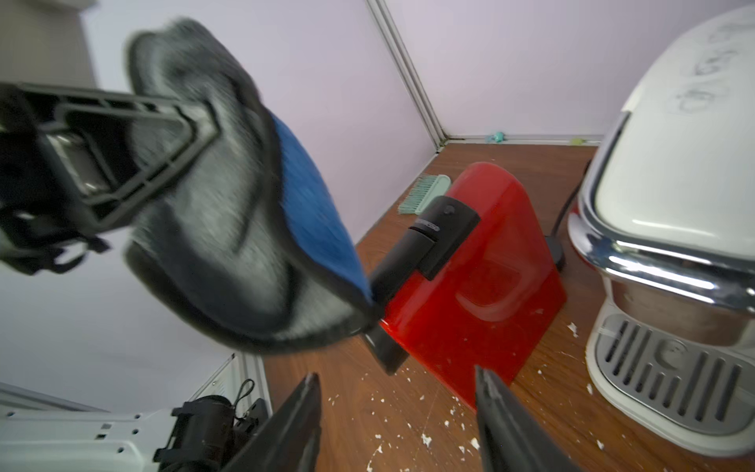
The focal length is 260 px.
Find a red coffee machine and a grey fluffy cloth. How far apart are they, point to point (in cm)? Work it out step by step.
Red coffee machine: at (468, 289), depth ≈ 24.1 cm
Grey fluffy cloth: at (216, 256), depth ≈ 14.2 cm
Difference across the image ≈ 17.0 cm
Depth difference = 24.1 - 14.2 = 9.9 cm
Distance = √(difference across the image² + depth difference²) = √(17.0² + 9.9²) = 19.7 cm
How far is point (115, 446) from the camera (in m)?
0.310
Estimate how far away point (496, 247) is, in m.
0.249
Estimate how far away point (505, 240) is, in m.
0.252
